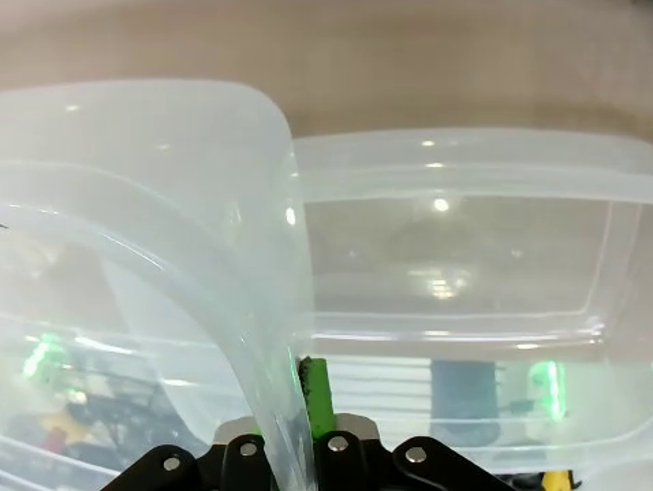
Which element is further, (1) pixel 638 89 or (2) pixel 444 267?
(2) pixel 444 267

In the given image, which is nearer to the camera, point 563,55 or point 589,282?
point 563,55

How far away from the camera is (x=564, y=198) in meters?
0.281

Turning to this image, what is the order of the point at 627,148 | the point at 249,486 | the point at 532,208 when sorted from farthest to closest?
the point at 532,208 > the point at 627,148 > the point at 249,486

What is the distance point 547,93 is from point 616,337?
0.205m

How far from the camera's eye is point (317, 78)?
0.262 meters

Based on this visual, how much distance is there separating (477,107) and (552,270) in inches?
4.96

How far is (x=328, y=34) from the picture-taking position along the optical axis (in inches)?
9.72

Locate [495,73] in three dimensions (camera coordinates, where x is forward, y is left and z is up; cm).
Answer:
(24.5, -9.1, 9.2)

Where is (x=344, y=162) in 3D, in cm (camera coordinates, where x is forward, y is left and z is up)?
(27.7, -1.1, 4.7)

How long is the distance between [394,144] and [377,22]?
6.9 cm

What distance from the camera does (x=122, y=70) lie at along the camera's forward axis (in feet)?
0.887

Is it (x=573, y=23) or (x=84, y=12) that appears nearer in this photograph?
(x=573, y=23)

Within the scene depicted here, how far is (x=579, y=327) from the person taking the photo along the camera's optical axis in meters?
0.337

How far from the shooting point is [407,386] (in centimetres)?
39.6

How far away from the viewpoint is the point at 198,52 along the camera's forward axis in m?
0.261

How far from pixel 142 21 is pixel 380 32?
0.133 metres

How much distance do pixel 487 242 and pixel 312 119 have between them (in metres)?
0.133

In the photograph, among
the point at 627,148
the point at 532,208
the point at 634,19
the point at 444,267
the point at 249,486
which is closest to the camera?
the point at 249,486

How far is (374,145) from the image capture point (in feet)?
0.908

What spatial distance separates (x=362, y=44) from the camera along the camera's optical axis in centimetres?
24.7

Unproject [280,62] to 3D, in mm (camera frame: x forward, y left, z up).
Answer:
(259, 24, 100)

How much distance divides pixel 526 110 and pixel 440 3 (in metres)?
0.075
